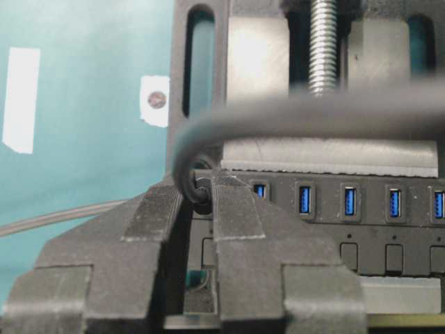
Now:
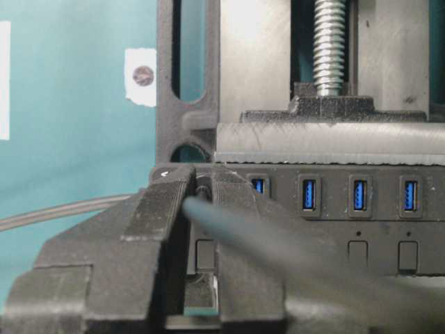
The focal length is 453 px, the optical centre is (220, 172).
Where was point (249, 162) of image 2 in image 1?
[252, 170]
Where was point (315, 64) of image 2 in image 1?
[310, 88]
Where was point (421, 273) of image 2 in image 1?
[406, 274]
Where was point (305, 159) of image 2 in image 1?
[301, 169]
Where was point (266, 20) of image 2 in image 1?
[268, 52]
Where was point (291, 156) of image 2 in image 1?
[289, 166]
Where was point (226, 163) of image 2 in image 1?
[231, 170]
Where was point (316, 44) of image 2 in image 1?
[311, 71]
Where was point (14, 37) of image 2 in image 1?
[43, 63]
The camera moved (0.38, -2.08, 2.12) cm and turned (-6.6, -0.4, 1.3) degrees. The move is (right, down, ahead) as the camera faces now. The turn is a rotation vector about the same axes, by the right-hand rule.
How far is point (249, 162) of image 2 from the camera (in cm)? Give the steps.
Same point in image 1: (252, 170)
Lens distortion: small
Without the rotation = (252, 170) rotated by (6.6, 0.4, -1.3) degrees = (255, 117)
Parallax in y = 117 - 162 = -45 px
Pixels from centre = 117 - 172 = -55 px
Depth = (focal length · move down - pixels from centre · move ahead) / parallax = (453 · (-2.08) - (-55) · 2.12) / (-45) = (-942.24 - (-116.6)) / (-45) = -825.64 / (-45) = 18.3 cm
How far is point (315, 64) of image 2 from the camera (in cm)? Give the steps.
Same point in image 1: (310, 88)
Lens distortion: small
Without the rotation = (310, 88) rotated by (6.6, 0.4, -1.3) degrees = (313, 30)
Parallax in y = 30 - 64 = -34 px
Pixels from centre = 30 - 172 = -142 px
Depth = (focal length · move down - pixels from centre · move ahead) / parallax = (453 · (-2.08) - (-142) · 2.12) / (-34) = (-942.24 - (-301.04)) / (-34) = -641.2 / (-34) = 18.9 cm
